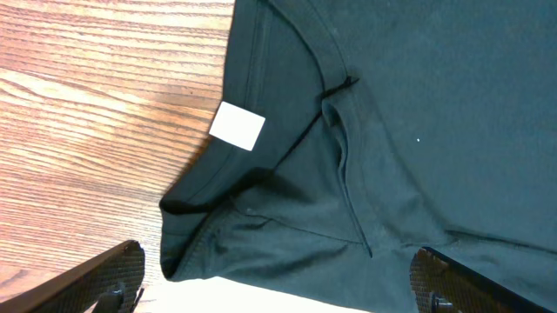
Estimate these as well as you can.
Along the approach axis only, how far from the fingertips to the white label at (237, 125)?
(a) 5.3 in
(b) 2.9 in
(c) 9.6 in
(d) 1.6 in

a

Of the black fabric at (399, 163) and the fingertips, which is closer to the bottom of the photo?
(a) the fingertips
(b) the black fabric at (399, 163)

a

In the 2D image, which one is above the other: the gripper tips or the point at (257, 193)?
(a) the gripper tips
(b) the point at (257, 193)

b

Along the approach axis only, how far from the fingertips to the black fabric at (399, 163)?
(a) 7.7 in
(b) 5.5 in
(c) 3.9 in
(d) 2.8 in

b

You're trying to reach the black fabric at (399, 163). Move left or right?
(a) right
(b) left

a

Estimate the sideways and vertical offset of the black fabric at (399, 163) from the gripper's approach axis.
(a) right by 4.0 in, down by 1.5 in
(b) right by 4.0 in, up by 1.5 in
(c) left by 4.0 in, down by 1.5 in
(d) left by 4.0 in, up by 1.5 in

a

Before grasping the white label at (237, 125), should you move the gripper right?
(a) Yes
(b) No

b

